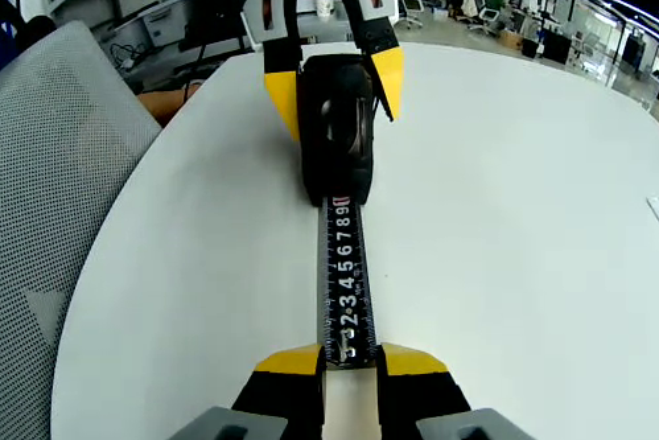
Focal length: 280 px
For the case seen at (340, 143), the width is 44 mm.
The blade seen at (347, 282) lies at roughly 135 mm from the camera.
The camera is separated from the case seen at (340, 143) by 158 mm.
